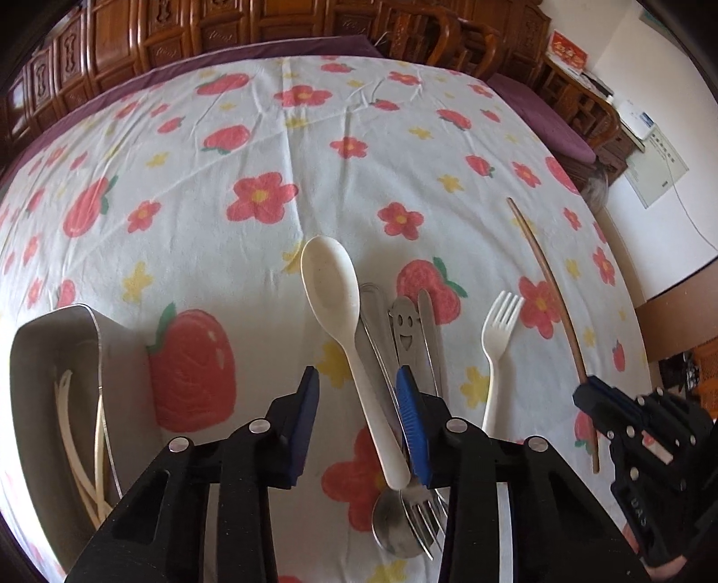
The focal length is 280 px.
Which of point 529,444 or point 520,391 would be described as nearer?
point 529,444

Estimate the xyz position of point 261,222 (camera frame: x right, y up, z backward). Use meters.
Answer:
(-0.070, 0.060, -0.185)

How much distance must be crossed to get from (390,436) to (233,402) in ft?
0.298

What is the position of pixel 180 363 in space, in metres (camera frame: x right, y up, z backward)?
(-0.110, -0.036, -0.142)

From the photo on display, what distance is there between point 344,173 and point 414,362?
0.160m

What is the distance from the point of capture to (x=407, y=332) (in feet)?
0.558

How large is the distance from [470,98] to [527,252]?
0.314 m

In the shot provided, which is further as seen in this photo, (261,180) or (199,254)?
(261,180)

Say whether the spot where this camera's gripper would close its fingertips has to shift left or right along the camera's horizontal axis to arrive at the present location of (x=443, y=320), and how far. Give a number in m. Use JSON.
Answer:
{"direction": "right", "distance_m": 0.057}

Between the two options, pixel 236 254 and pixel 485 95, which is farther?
pixel 485 95

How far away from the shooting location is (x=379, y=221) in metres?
0.200

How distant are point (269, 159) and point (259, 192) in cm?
4.1

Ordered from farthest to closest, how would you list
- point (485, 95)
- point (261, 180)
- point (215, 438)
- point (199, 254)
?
1. point (485, 95)
2. point (261, 180)
3. point (199, 254)
4. point (215, 438)

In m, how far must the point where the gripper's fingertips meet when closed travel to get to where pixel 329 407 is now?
0.034

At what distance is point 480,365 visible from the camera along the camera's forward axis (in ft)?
0.564

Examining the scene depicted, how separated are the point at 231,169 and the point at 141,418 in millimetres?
202

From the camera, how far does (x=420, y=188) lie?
220 millimetres

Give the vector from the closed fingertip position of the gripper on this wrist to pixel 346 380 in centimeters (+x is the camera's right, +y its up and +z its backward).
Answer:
(-0.7, -0.9, -2.5)

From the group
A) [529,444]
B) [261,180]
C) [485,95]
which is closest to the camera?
[529,444]

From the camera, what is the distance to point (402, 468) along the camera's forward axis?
0.432 ft

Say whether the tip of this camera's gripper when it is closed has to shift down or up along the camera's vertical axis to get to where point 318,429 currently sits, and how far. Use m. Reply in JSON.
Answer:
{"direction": "down", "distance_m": 0.035}

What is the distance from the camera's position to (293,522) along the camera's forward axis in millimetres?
120

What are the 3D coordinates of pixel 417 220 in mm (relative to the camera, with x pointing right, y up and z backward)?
(46, 66, -206)

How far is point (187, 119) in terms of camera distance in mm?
222

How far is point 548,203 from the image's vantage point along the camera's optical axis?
257mm

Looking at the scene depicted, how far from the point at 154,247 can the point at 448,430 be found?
218 millimetres

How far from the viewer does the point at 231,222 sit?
7.13 inches
